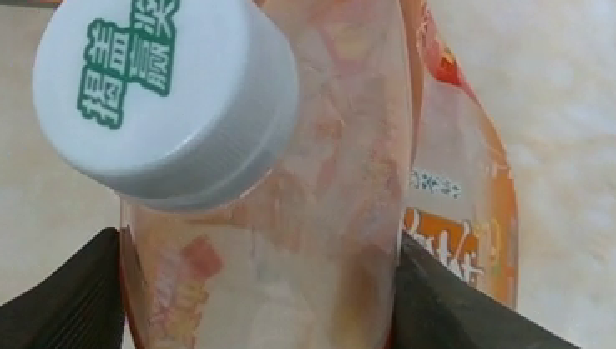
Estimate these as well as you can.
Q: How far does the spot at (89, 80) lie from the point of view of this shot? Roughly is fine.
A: About 9 centimeters.
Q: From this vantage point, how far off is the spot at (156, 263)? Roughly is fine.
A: About 12 centimeters.
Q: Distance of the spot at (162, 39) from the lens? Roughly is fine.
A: About 9 centimeters.
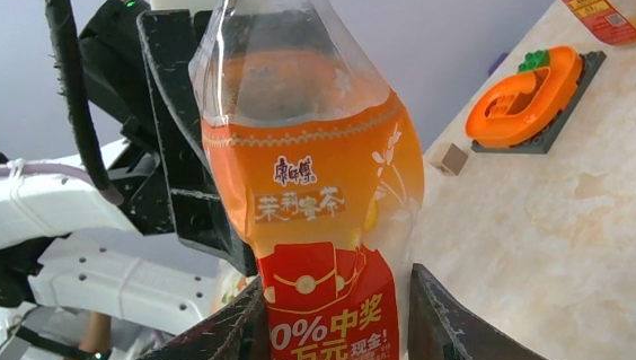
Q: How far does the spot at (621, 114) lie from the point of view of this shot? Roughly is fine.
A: About 42 centimeters.
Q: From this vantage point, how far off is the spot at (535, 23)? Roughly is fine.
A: About 73 centimeters.
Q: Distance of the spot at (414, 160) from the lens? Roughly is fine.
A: About 13 centimeters.
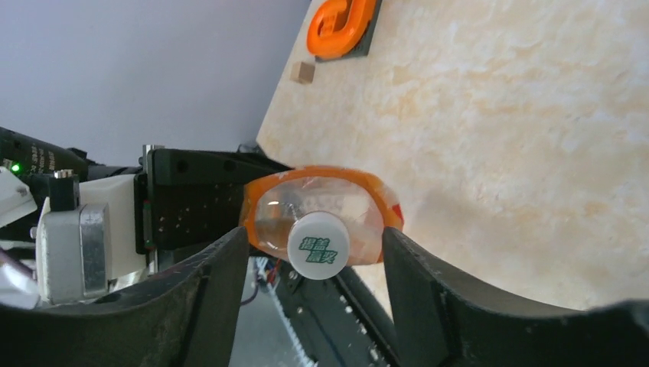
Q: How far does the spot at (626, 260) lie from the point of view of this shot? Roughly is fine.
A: About 23 centimeters.
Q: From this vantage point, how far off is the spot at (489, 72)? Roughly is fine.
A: About 33 centimeters.
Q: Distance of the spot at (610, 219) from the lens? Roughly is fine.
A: About 24 centimeters.
